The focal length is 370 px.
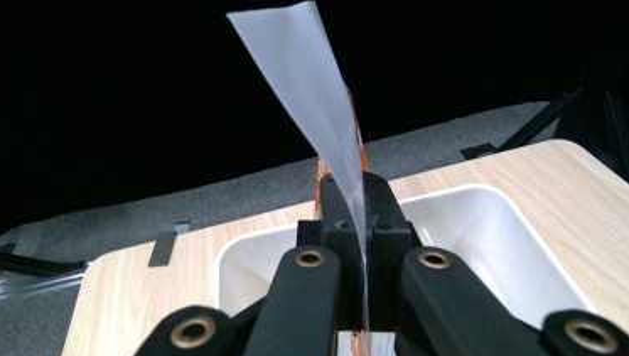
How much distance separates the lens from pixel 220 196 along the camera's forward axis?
1.36 m

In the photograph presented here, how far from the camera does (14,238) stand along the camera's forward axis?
135.0cm

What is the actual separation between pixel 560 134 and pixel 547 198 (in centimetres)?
104.3

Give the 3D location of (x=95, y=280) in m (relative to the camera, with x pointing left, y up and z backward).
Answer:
(0.236, -0.110, -0.392)

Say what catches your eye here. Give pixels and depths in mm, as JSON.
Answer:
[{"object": "bin", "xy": [498, 223], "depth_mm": 303}]

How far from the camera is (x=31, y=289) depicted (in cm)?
120.0

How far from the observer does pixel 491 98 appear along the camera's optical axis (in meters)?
1.15

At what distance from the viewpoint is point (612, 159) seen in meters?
1.15

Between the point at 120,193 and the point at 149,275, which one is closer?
the point at 149,275

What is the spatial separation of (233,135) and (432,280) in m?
1.01

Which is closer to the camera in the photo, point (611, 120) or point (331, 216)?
point (331, 216)

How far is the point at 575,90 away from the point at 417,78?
51.8 cm

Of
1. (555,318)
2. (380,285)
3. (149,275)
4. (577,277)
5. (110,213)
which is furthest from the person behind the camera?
(110,213)

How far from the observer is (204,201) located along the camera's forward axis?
4.448ft

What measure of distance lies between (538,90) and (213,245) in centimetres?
116.8

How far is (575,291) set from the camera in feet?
0.76

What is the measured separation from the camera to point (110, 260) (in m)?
0.41

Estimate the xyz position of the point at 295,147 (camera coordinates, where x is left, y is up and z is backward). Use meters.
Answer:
(0.057, 0.093, -1.114)
